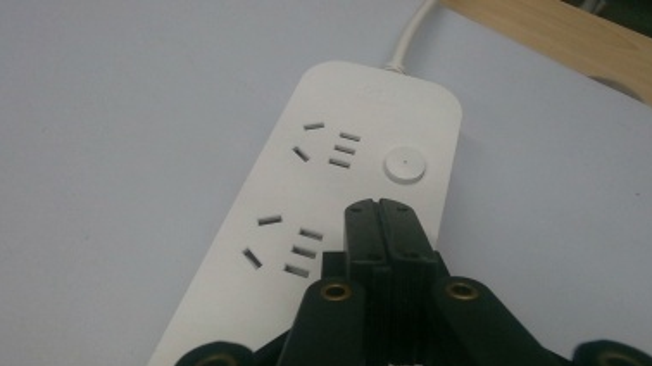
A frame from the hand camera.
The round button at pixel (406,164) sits 13 centimeters from the camera.
